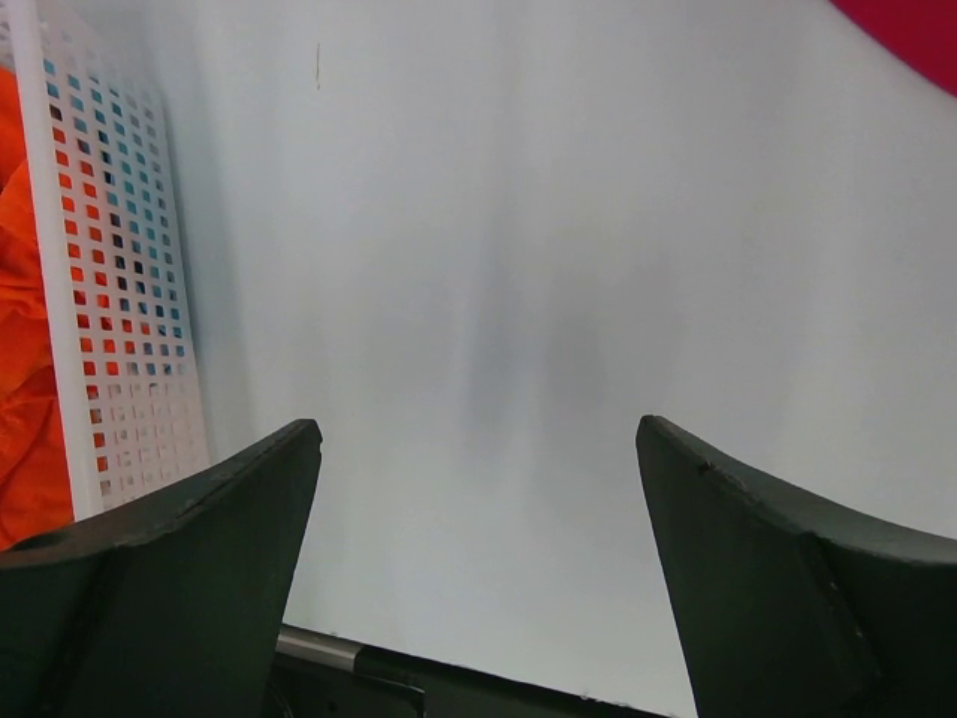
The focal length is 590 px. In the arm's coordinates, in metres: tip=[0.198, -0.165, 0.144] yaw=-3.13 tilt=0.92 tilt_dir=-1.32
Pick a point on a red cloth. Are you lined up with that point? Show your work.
Red cloth: pixel (915, 29)
Spot straight below the gripper: (565, 400)
Error right in the image ≈ 0.141 m
Error up in the image ≈ 0.146 m
Image right, in the arm's axes = (cos(yaw), sin(yaw)) = (cos(-3.13), sin(-3.13)) = (-1.000, -0.012)
Image up, in the arm's axes = (-sin(yaw), cos(yaw)) = (0.012, -1.000)
Move = error right × image right + error up × image up = 0.141 × (-1.000, -0.012) + 0.146 × (0.012, -1.000) = (-0.139, -0.148) m
New position = tip + move = (0.198, -0.165) + (-0.139, -0.148) = (0.059, -0.313) m
Distance to move = √((-0.139)² + (-0.148)²) = 0.203 m
Lined up (within 0.02 m)? 0.203 ≥ 0.02, so no
